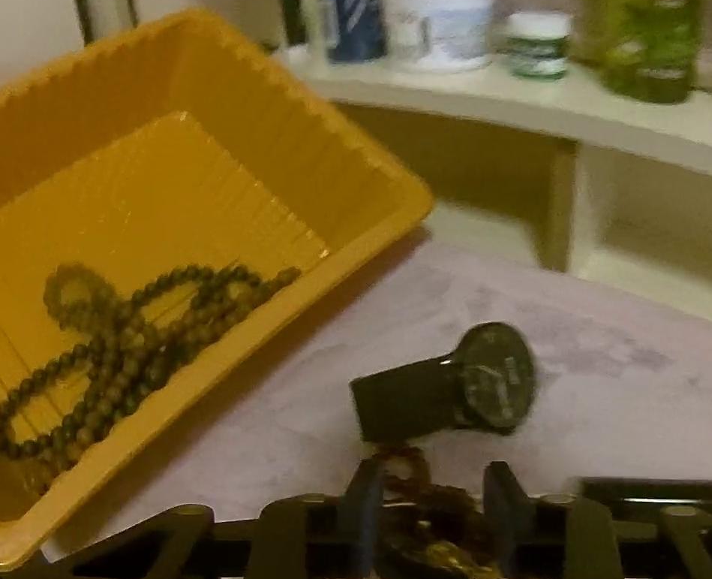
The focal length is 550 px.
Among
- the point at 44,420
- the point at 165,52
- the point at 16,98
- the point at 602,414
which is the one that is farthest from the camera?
the point at 165,52

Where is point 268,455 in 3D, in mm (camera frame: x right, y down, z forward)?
(-36, 66, 217)

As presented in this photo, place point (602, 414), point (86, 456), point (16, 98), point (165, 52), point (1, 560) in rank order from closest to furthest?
1. point (1, 560)
2. point (86, 456)
3. point (602, 414)
4. point (16, 98)
5. point (165, 52)

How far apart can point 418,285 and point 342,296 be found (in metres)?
0.04

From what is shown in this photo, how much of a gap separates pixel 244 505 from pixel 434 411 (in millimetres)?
81

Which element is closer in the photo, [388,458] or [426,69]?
[388,458]

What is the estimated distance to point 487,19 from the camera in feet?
0.92

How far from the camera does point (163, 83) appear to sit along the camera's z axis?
33.1 centimetres

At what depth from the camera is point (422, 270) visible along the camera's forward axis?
30.3cm

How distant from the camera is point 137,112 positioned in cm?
32.8

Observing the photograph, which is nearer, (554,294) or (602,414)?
(602,414)

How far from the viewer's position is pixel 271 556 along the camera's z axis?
0.238 ft

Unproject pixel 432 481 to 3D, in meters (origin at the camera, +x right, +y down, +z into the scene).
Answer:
(0.027, 0.070, 0.194)

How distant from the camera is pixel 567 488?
182mm

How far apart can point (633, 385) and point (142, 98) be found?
0.32 m

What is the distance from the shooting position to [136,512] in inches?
7.94

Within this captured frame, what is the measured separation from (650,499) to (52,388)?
0.26m

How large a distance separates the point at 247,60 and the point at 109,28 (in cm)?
33.5

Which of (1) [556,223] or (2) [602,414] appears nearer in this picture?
(2) [602,414]

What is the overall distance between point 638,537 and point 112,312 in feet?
0.83

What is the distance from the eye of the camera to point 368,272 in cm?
30.9

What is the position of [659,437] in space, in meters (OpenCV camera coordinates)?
(0.119, 0.057, 0.191)

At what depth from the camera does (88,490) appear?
0.572 feet
